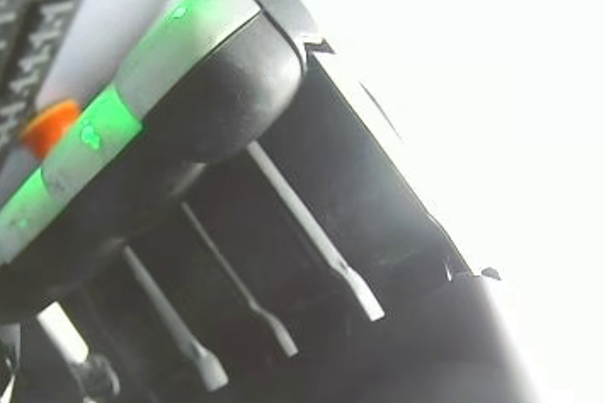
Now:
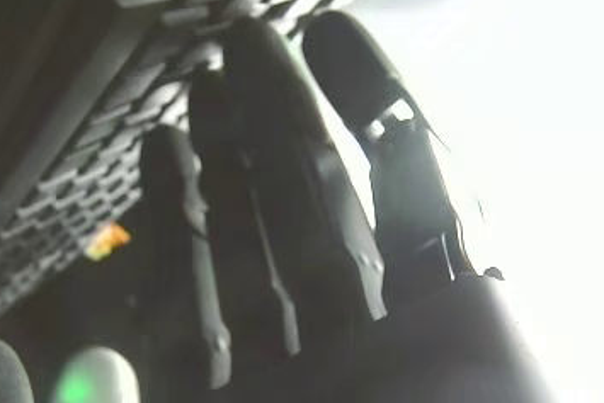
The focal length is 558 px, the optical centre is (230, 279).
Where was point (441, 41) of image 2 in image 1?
out of view
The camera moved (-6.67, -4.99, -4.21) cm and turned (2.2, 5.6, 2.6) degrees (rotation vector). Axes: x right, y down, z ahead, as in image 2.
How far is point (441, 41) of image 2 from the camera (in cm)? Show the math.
In image 1: out of view, so can't triangulate
Depth ≈ 40.8 cm
